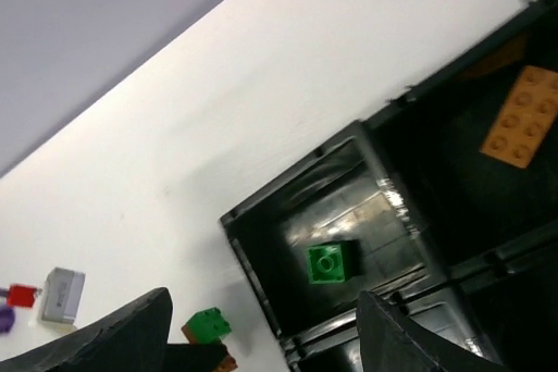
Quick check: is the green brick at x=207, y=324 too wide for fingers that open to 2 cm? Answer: yes
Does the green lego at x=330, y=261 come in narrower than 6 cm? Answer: yes
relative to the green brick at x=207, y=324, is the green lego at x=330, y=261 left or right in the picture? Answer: right
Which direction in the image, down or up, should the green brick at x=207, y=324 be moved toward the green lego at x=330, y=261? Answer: up
